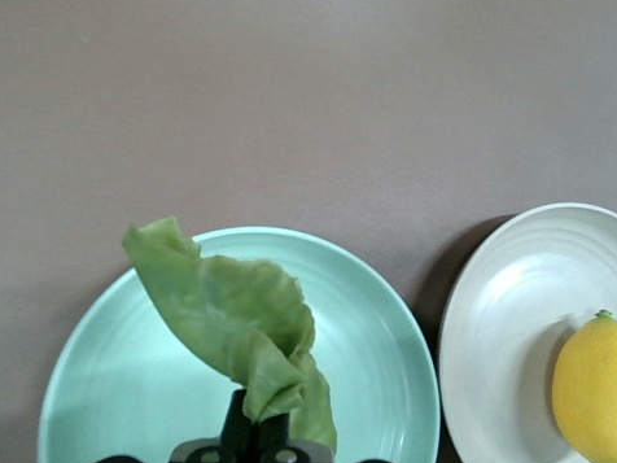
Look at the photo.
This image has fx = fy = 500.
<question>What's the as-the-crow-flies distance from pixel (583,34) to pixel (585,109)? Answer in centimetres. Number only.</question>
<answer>6</answer>
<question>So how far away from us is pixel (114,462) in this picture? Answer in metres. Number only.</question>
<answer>0.11</answer>
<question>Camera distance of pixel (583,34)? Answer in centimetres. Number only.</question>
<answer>37</answer>
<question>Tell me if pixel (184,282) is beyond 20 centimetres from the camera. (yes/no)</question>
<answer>No</answer>
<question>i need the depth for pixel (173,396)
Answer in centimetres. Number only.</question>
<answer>25</answer>
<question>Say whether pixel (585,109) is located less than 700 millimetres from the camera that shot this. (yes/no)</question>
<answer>Yes</answer>
